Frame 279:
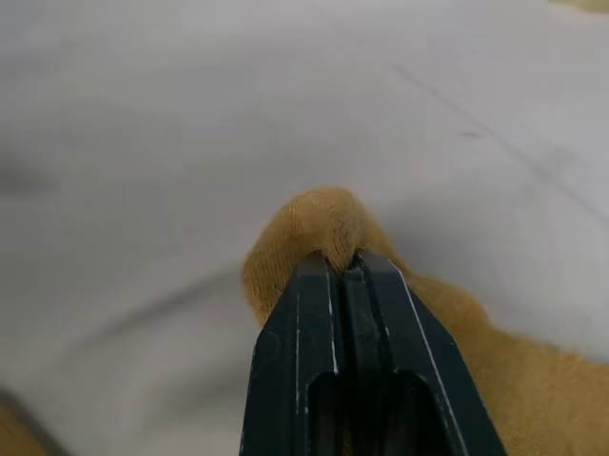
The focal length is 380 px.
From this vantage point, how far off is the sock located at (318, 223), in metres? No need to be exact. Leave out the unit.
0.10
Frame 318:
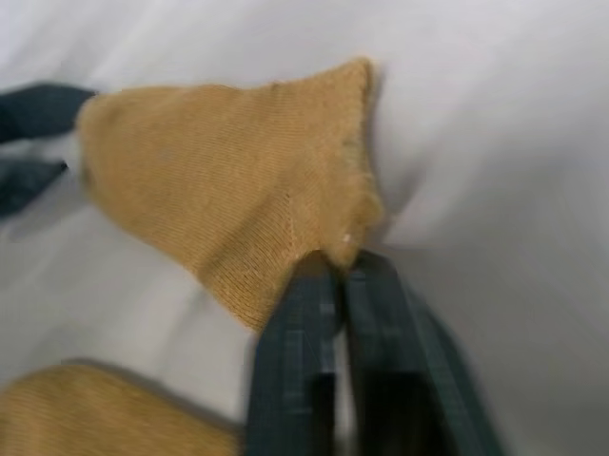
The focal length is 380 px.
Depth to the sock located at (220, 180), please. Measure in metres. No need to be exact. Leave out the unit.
0.12
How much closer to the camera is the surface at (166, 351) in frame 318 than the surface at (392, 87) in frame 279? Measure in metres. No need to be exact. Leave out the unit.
0.12
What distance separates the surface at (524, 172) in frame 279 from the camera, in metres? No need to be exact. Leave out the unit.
0.20
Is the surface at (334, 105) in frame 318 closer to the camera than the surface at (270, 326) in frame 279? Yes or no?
No.
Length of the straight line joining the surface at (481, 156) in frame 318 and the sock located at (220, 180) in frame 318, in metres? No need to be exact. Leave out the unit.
0.08
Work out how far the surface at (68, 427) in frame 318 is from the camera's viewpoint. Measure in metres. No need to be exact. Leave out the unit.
0.11
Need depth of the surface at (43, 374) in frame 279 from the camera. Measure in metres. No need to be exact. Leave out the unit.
0.13
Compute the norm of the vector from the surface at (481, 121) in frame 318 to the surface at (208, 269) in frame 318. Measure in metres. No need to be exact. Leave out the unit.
0.09
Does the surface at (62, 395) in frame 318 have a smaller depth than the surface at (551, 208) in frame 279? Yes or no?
Yes.
